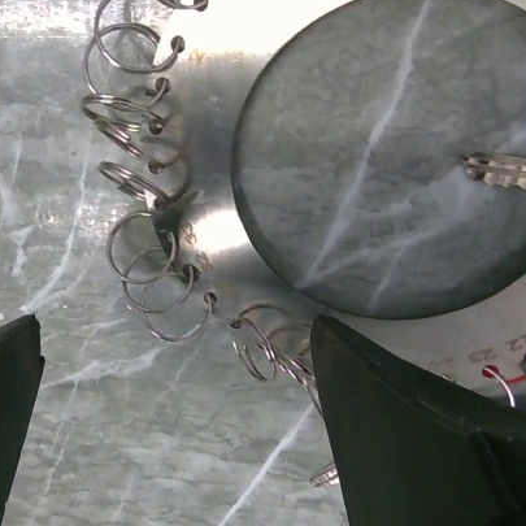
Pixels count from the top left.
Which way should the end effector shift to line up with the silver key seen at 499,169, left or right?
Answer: Right
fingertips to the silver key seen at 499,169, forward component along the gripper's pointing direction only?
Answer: 2.0 centimeters
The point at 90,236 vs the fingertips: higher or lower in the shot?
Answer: Higher
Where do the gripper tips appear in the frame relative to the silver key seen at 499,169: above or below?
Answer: Below
